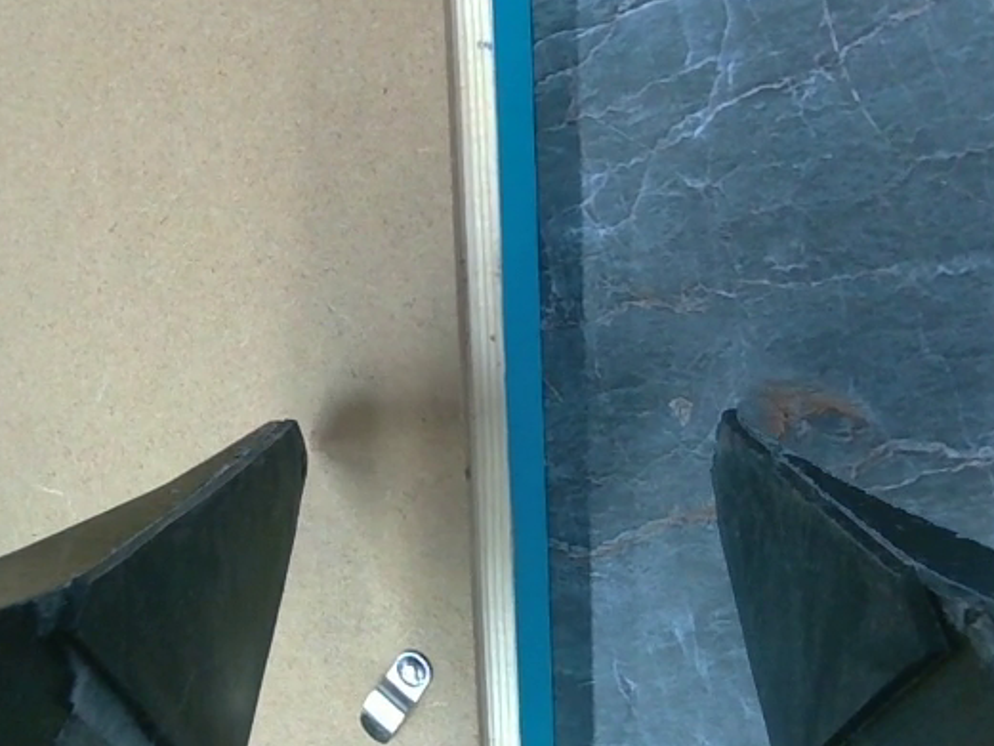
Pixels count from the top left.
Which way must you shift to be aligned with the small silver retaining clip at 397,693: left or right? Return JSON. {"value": "left"}
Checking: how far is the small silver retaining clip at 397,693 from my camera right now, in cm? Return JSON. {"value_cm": 17.2}
